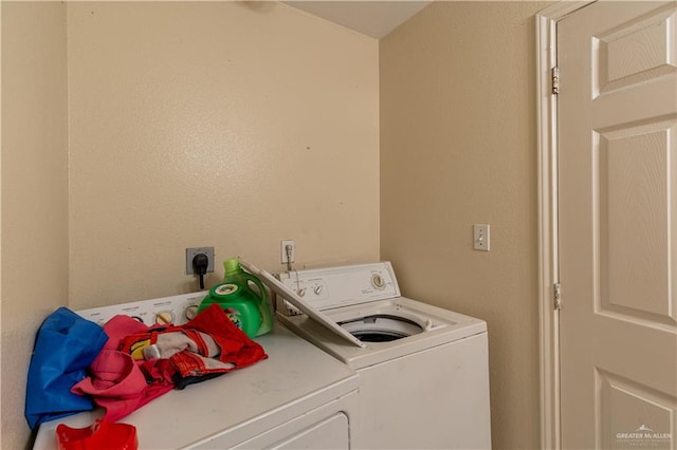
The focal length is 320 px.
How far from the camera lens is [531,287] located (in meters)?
1.35

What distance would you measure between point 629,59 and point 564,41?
246 millimetres

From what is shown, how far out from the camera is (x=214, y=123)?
1.62 metres

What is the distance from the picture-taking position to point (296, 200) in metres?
1.86

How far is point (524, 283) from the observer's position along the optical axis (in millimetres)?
1376

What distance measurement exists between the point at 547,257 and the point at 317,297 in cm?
105

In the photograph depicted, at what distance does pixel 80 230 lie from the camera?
1.34 m

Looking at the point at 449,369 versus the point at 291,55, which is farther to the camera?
the point at 291,55

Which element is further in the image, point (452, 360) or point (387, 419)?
point (452, 360)

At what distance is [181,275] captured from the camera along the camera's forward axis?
5.08ft

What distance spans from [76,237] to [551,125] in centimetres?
201

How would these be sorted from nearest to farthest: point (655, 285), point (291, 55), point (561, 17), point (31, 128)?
point (31, 128)
point (655, 285)
point (561, 17)
point (291, 55)

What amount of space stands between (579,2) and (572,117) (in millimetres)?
412

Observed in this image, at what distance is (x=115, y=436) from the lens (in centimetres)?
67

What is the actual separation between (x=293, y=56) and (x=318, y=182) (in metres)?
0.74

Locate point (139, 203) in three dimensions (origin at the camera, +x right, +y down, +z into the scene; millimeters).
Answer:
(-910, -99, 1449)

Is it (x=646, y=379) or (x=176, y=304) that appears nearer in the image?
(x=646, y=379)

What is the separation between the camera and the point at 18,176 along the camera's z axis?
2.36ft

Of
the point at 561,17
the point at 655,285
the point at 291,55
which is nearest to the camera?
the point at 655,285

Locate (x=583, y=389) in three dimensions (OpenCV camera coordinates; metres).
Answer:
(0.94, 0.63, 1.22)

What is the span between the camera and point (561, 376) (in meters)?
1.29

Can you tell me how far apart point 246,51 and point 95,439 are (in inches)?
68.3

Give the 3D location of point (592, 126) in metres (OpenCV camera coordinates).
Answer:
(0.94, -0.37, 1.17)
